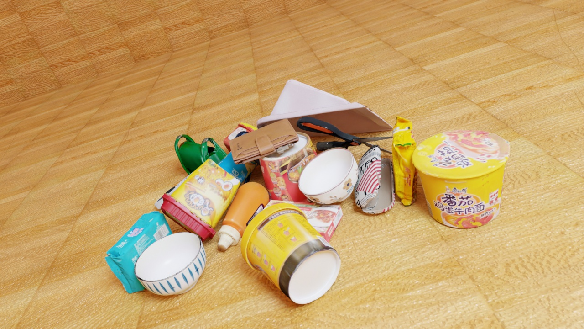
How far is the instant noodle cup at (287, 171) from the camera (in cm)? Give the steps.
Edges: (299, 131), (299, 202)
Actual size: about 14.3 cm
Size in the image = 202 - 131 = 71 px
Focal length: about 420 px
Depth = focal length * actual size / size in the image = 420 * 14.3 / 71 = 84.6 cm
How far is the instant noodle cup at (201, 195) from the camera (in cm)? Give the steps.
Edges: (222, 167), (181, 226)
Actual size: about 13.4 cm
Size in the image = sqrt((222 - 181)^2 + (226 - 167)^2) = 72 px
Depth = focal length * actual size / size in the image = 420 * 13.4 / 72 = 78.2 cm
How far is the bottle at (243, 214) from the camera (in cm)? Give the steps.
Edges: (264, 186), (218, 248)
Actual size: about 14.7 cm
Size in the image = sqrt((264 - 218)^2 + (248 - 186)^2) = 77 px
Depth = focal length * actual size / size in the image = 420 * 14.7 / 77 = 80.2 cm
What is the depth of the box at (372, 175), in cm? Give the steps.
Edges: (374, 145), (379, 213)
Actual size: about 12.7 cm
Size in the image = sqrt((379 - 374)^2 + (213 - 145)^2) = 68 px
Depth = focal length * actual size / size in the image = 420 * 12.7 / 68 = 78.4 cm
